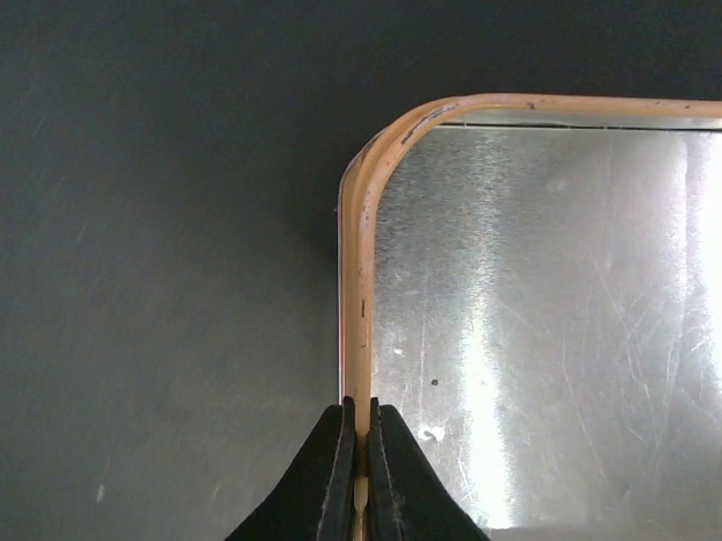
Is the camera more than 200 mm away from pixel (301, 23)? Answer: No
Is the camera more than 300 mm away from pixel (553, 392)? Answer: No
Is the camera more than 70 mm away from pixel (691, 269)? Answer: Yes
